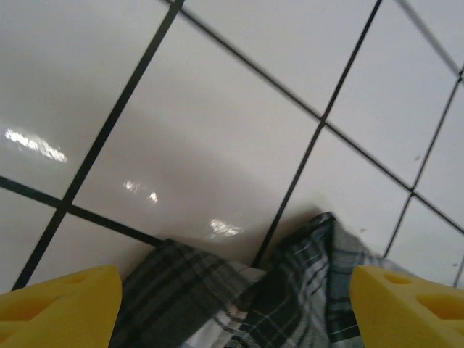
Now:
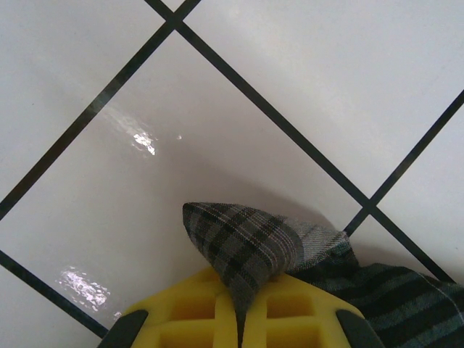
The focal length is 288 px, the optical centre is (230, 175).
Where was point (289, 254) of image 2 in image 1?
on the gripper
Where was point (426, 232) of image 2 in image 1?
[133, 212]
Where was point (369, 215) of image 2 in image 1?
[67, 214]
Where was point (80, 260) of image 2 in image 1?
out of view
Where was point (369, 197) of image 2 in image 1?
[61, 198]
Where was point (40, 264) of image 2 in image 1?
out of view
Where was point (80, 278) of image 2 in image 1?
out of view
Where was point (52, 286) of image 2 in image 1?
out of view
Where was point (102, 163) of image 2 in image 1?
out of view
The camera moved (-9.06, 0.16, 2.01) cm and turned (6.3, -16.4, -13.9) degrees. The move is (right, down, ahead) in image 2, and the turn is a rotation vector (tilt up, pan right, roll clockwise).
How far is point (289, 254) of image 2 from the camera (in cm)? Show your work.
In image 1: it moves with the camera, so can't triangulate
Depth ≈ 8.6 cm
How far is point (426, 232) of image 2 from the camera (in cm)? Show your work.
In image 1: (133, 212)
Lens distortion: small
Corrected for the turn = (133, 212) rotated by (-6.3, 16.4, 13.9) degrees = (208, 228)
Parallax in x = 208 − 426 = -218 px
Pixels from centre = 208 − 230 = -22 px
Depth = (focal length × move right − pixels from centre × move ahead) / parallax = (288 × (-9.06) − (-22) × 2.01) / (-218) = (-2609.28 − (-44.22)) / (-218) = -2565.06 / (-218) = 11.8 cm
